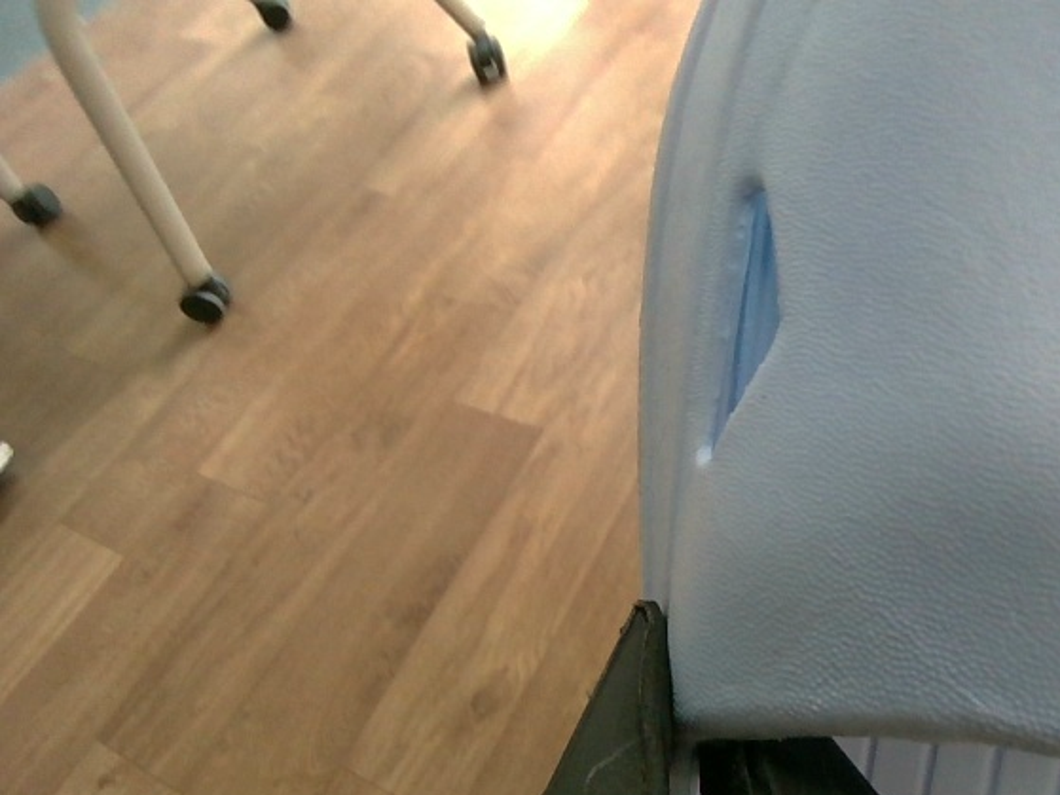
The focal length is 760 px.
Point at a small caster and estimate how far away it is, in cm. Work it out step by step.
Location: (203, 302)
Edge pixels: (191, 318), (226, 283)
Apparent size = sqrt((226 - 191)^2 + (318 - 283)^2) = 49 px
Actual size: about 5.7 cm
Depth = focal length * actual size / apparent size = 760 * 5.7 / 49 = 88.4 cm
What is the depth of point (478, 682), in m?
0.60
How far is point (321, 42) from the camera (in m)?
1.26
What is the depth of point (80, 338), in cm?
91.4
